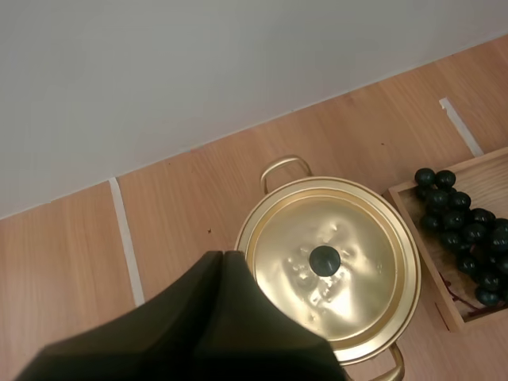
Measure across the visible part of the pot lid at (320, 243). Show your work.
Actual size ≈ 17.1 cm
Edges: (267, 195), (407, 323)
Size in the image = √((407 - 267)² + (323 - 195)²) = 190 px
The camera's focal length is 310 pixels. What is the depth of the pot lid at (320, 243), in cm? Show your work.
Distance = focal length · actual size / size in the image = 310 · 17.1 / 190 = 27.9 cm
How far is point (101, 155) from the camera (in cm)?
37.0
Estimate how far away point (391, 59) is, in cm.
39.1
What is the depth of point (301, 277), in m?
0.287
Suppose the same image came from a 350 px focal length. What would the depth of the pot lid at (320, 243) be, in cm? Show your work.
Distance = focal length · actual size / size in the image = 350 · 17.1 / 190 = 31.5 cm
